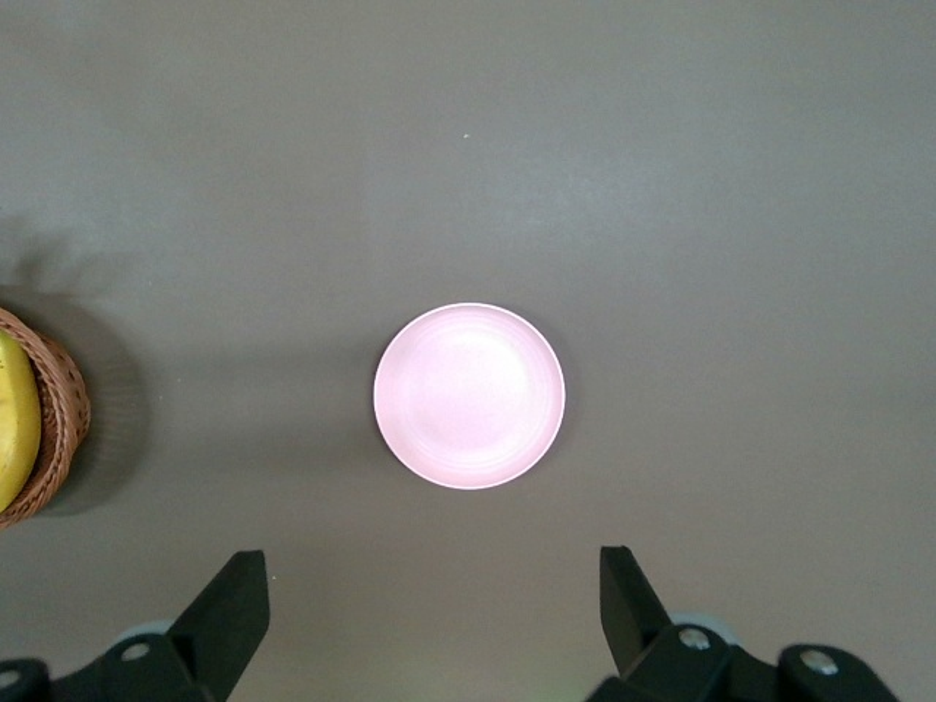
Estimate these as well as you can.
the pink plate_width:
195 mm.
sensor-to-pink plate distance:
598 mm.
sensor-to-banana distance:
558 mm.
